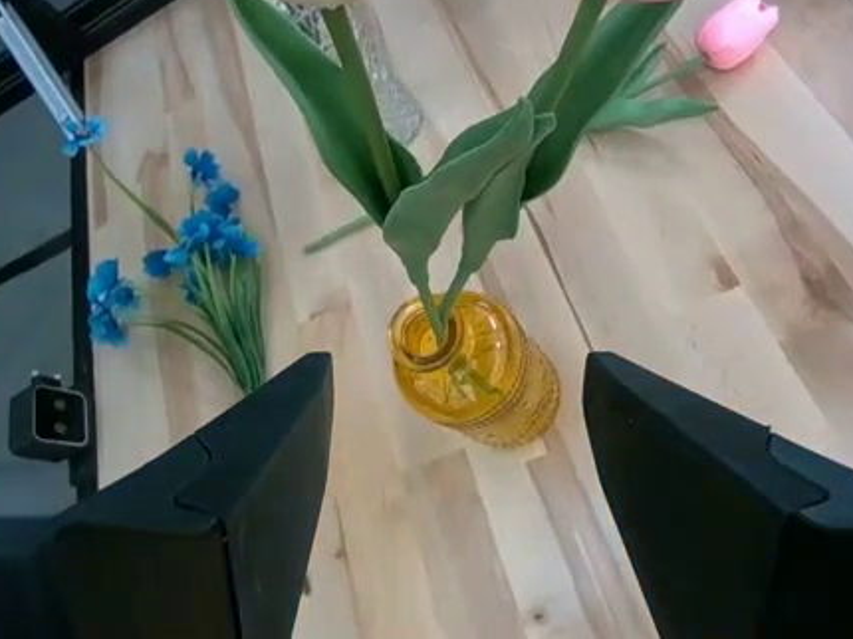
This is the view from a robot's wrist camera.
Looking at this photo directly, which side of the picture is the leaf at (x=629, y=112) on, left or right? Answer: Right.
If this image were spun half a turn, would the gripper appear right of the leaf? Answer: Yes.
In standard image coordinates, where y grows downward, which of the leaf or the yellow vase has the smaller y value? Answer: The leaf.
